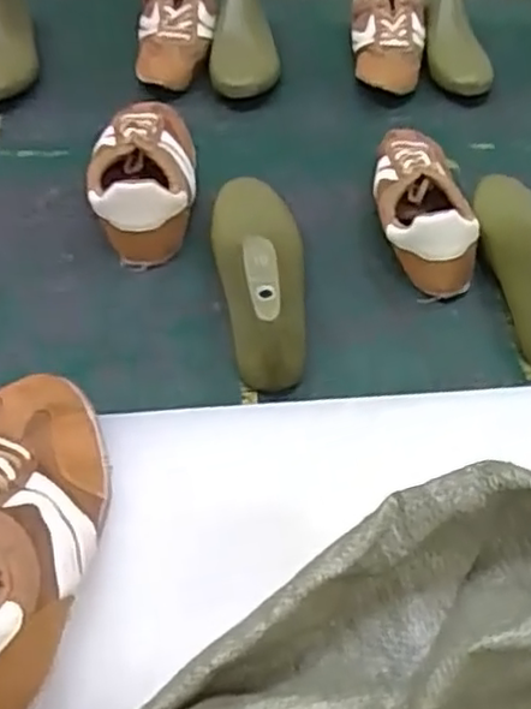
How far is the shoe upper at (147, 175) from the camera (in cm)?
82.1
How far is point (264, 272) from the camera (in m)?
0.693
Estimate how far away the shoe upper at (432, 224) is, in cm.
83.1
